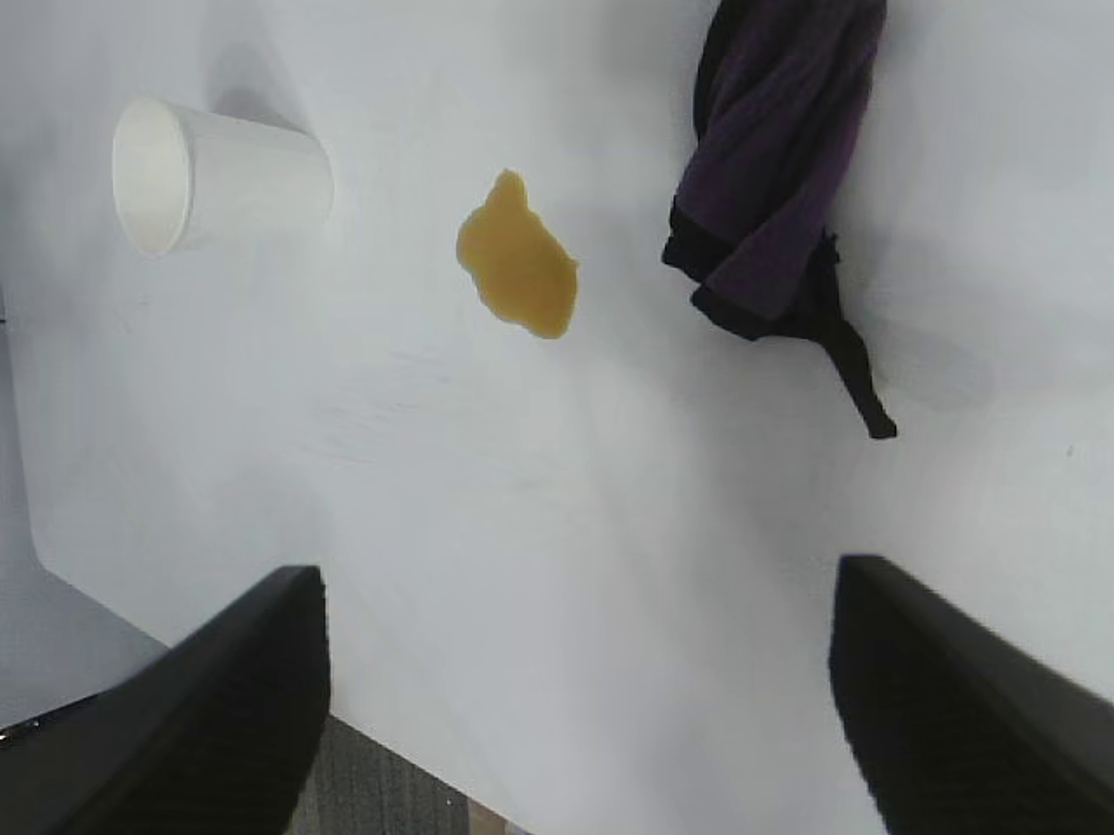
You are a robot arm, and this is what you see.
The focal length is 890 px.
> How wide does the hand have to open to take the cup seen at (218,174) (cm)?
5.7 cm
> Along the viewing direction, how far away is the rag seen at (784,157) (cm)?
26.3 cm
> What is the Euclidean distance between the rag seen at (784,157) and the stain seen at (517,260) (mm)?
135 mm
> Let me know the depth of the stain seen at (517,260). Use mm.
368 mm
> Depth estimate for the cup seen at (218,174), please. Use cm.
38.9 cm
